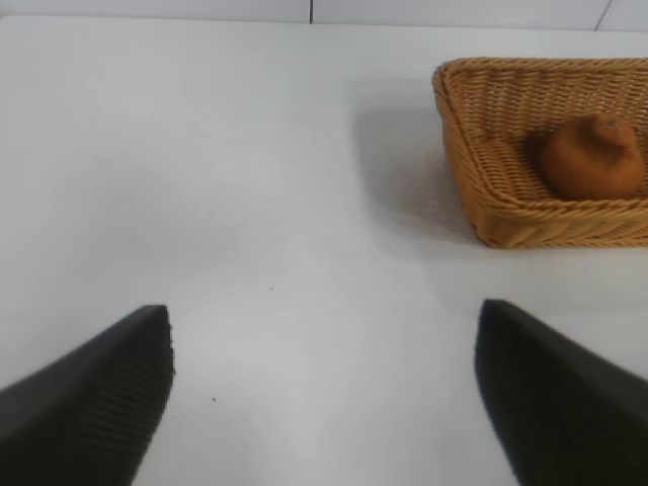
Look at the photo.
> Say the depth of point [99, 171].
About 19.3 in.
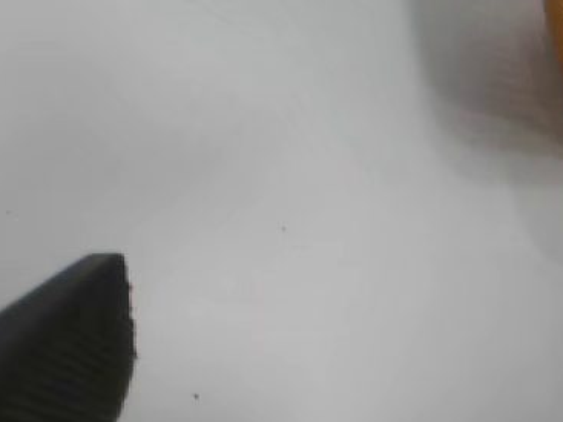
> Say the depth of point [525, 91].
About 18.9 in.
